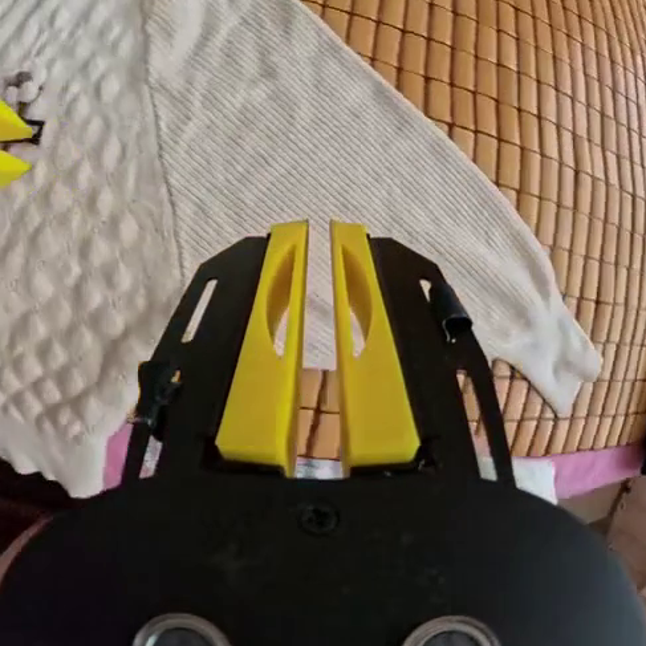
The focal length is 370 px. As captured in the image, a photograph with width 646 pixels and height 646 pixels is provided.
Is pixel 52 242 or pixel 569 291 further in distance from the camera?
pixel 569 291

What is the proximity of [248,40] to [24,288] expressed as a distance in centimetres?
24.7

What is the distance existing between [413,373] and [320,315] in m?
0.185

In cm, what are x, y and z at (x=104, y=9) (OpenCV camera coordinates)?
(-17.8, -23.1, 18.8)

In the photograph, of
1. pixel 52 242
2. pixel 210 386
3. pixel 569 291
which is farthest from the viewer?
pixel 569 291

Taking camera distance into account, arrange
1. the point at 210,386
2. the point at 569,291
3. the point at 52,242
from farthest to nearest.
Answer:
the point at 569,291 > the point at 52,242 > the point at 210,386

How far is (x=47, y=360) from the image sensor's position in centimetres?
23.2

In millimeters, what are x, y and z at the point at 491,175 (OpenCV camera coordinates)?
(138, -113, 265)

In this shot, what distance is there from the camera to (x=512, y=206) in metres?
0.265

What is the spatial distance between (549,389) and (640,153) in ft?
0.933

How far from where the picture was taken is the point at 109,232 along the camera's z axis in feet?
0.739

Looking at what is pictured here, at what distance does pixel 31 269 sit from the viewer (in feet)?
0.711

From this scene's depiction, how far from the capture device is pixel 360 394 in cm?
7.3

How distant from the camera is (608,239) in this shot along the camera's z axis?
300mm

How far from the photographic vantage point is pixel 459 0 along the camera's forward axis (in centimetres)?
23.3

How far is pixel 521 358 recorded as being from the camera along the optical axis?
0.293 m

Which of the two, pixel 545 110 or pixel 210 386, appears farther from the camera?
pixel 545 110

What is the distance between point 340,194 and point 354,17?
0.151 meters

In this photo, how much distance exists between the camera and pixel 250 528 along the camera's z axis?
52 millimetres

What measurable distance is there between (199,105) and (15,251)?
17.3 centimetres

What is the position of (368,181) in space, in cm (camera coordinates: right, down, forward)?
(3.2, -9.8, 24.4)

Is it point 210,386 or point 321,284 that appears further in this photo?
point 321,284

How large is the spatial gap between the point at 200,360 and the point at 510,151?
0.301 m
